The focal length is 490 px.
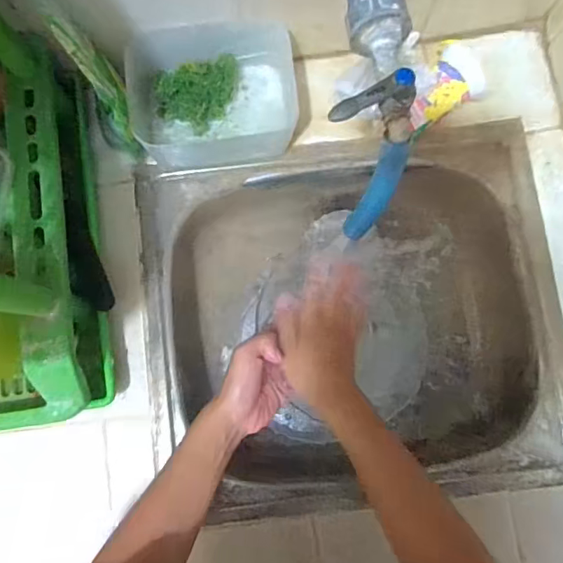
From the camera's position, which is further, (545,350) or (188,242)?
(188,242)

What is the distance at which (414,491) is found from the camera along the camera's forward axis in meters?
0.365

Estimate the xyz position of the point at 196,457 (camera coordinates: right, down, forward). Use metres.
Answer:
(-0.072, 0.148, 0.405)

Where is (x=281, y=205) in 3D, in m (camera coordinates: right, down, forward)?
(-0.001, -0.097, 0.623)

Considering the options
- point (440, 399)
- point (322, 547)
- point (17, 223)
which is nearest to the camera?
point (17, 223)

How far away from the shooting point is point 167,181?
52.6 centimetres

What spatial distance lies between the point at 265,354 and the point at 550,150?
38.9cm

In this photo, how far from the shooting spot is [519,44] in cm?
53.4

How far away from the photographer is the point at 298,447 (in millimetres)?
575

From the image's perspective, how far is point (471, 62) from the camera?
1.653ft

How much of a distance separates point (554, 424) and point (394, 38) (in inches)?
16.07

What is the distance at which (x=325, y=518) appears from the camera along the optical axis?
48.1 centimetres

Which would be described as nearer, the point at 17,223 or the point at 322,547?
the point at 17,223

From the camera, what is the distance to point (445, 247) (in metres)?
0.574

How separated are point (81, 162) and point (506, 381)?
522mm

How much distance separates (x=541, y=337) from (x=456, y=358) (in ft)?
0.361

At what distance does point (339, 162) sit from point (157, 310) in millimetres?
258

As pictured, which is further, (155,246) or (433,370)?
(433,370)

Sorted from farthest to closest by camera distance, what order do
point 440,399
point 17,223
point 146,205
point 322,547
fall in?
point 440,399
point 146,205
point 322,547
point 17,223

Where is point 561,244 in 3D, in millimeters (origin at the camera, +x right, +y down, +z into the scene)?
(298, -39, 524)

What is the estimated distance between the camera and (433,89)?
49.2 cm

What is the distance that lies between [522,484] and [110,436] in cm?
41.8

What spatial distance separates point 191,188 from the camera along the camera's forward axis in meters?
0.535
